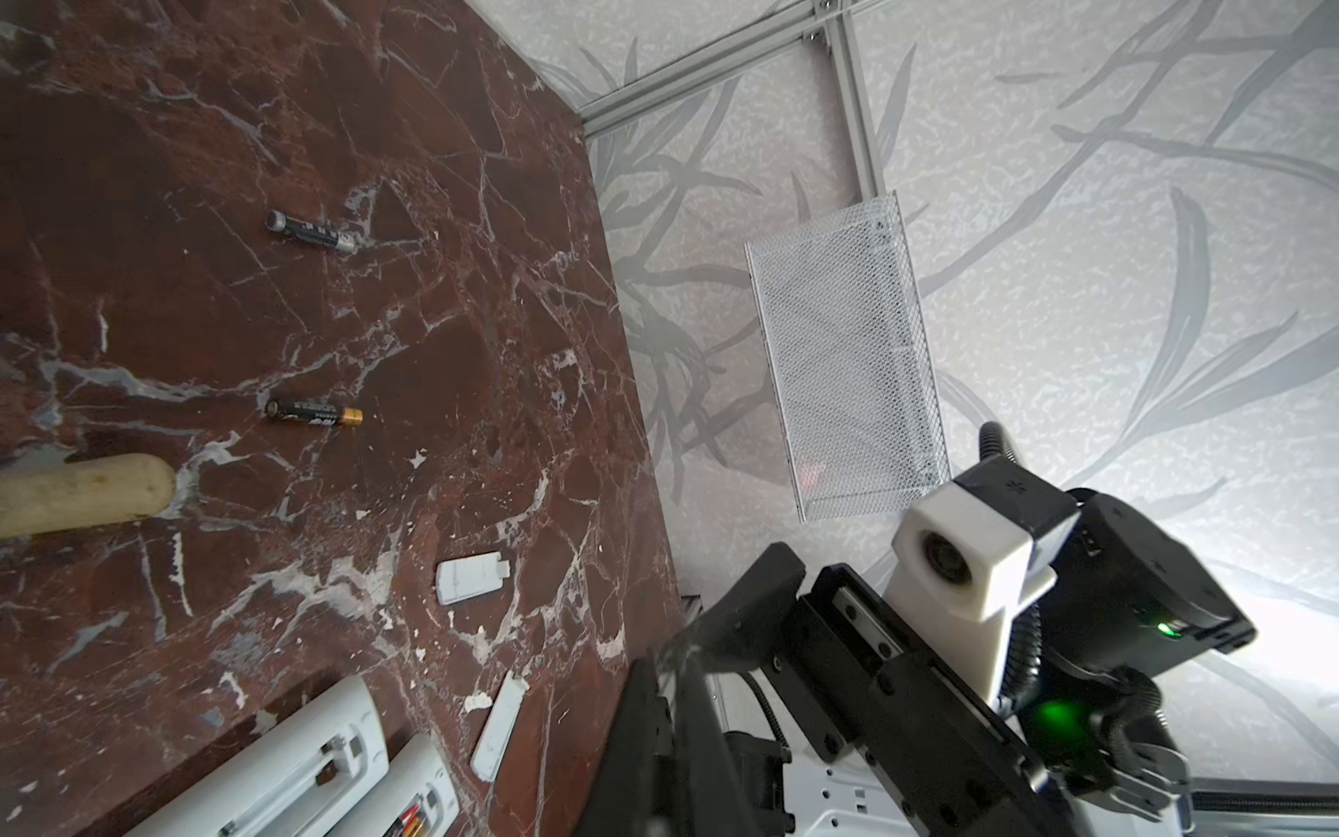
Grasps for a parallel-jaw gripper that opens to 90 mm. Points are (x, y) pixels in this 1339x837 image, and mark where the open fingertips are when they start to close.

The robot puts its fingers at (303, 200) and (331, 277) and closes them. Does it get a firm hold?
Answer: Yes

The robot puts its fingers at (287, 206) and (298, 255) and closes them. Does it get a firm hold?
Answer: Yes

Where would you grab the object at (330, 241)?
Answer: [[308, 206], [317, 269]]

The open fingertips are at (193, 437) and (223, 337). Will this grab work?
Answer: No

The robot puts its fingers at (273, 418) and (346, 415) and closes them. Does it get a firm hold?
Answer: No

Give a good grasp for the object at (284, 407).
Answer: [[312, 448], [315, 386]]

